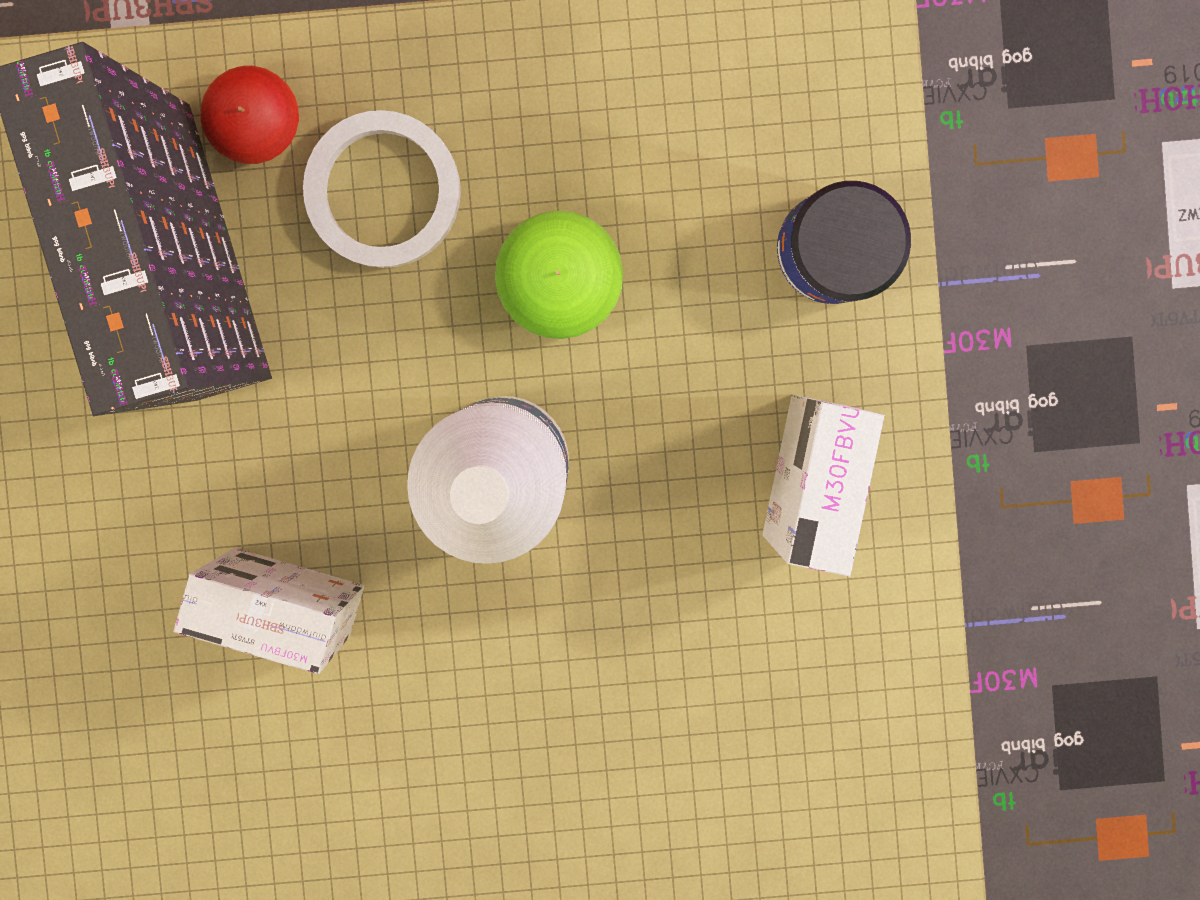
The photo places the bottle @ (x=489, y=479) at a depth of 1.11 m.
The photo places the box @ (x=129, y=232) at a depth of 1.12 m.
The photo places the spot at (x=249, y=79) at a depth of 1.36 m.
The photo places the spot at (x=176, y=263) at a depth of 1.20 m.
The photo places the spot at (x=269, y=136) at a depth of 1.36 m.
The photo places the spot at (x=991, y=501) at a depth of 2.16 m.
